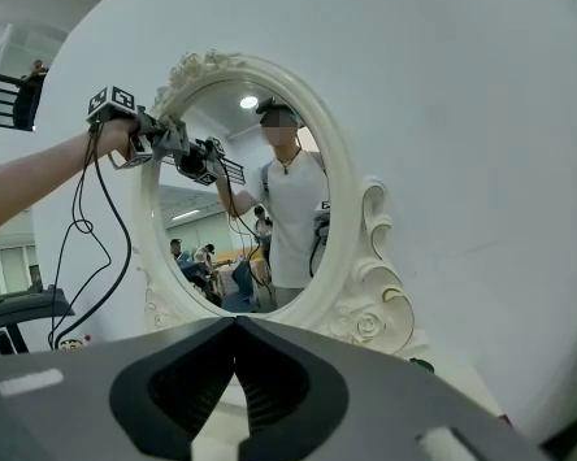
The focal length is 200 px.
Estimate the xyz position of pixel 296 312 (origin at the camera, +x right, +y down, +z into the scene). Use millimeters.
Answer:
(20, 153, 361)

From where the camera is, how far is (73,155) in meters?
0.183

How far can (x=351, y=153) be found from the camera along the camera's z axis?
31.4cm

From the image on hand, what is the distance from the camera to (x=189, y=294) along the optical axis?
44.1cm

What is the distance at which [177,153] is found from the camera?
0.420m

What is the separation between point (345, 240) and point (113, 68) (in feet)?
3.347

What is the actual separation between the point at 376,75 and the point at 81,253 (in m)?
1.158

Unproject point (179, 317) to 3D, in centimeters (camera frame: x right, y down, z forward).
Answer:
(-26.3, 22.6, 42.0)

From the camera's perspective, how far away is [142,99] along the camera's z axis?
40.9 centimetres

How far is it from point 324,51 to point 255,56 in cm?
14.1

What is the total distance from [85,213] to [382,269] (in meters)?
0.983

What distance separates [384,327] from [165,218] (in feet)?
1.847

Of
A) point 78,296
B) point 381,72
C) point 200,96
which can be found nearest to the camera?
point 381,72

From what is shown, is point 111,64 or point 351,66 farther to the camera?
point 111,64

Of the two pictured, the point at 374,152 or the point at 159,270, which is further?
the point at 159,270

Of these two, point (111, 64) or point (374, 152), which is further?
point (111, 64)

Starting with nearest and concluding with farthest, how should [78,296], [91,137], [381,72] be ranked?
[91,137]
[381,72]
[78,296]

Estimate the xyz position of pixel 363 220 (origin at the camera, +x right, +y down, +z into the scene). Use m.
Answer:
(0.121, -0.016, 0.320)

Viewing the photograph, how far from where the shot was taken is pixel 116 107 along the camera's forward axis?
0.221 metres

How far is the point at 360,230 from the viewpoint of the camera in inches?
12.67

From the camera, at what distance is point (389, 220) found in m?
0.315

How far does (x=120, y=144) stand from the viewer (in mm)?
256

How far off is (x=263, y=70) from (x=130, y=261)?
2.027ft
